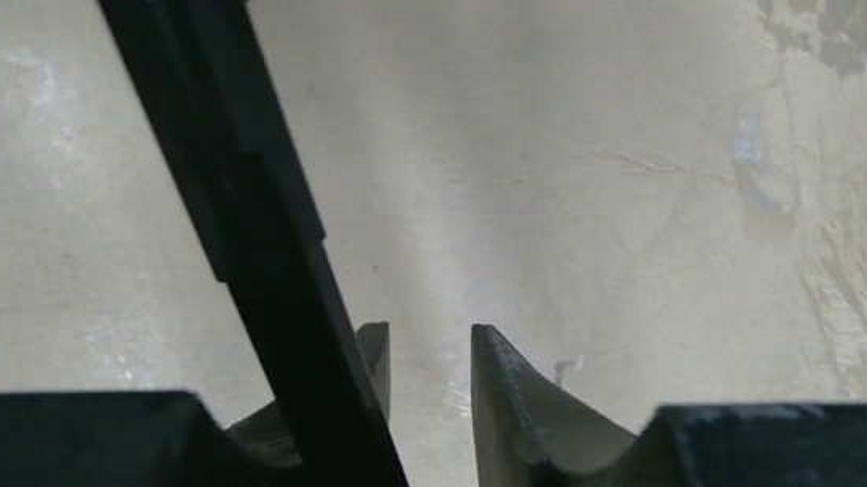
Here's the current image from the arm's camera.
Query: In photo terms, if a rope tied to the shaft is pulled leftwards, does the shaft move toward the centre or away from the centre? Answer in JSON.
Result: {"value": "away from the centre"}
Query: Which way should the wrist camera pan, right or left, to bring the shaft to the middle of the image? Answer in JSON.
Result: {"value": "left"}
